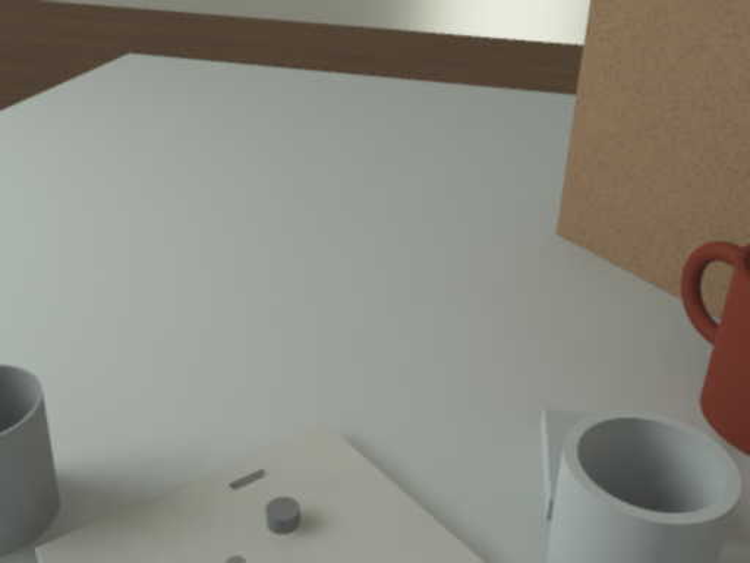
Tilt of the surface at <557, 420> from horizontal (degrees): 0 deg
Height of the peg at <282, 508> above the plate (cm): 0.7 centimetres
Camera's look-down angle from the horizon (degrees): 28 deg
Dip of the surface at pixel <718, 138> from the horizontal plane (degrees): 90 deg
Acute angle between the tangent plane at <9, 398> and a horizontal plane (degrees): 89 deg
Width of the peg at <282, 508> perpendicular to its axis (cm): 1.3 centimetres
